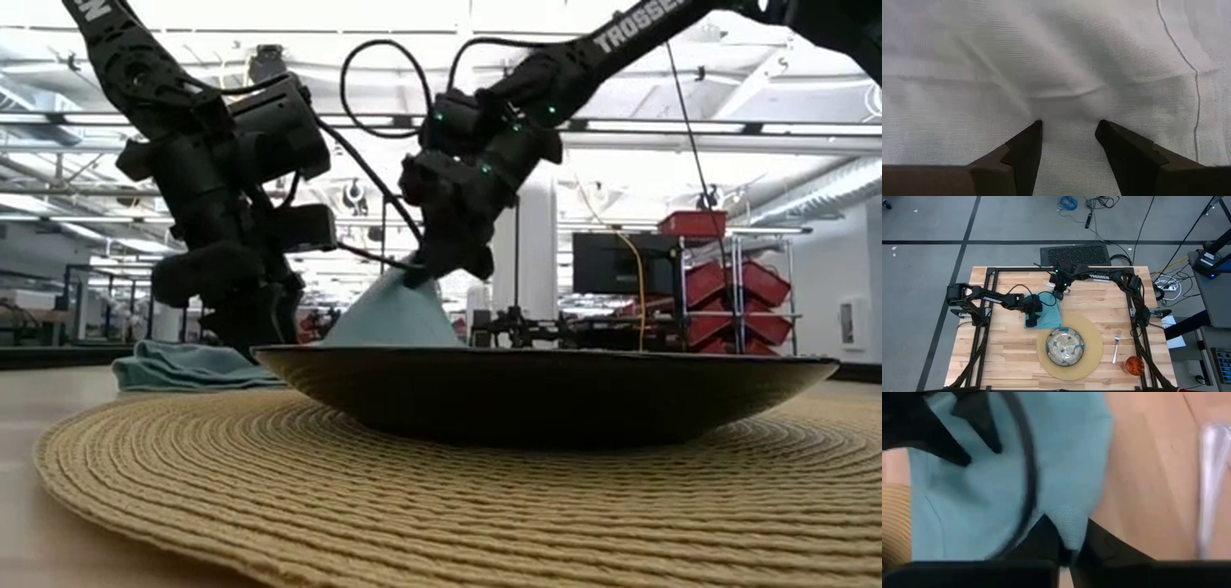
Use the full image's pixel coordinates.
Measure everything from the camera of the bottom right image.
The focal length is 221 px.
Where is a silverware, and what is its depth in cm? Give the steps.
Location: (1209, 481)
Opposite edges: (1212, 536), (1217, 422)
Apparent span = √((1217 − 1212)² + (536 − 422)²) = 114 px
Physical span ≈ 8.8 cm
Distance from the camera = focal length × physical span ÷ apparent span = 221 × 8.8 ÷ 114 = 17.1 cm
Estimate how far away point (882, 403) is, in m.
0.127
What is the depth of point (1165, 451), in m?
0.180
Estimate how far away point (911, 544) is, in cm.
24.2
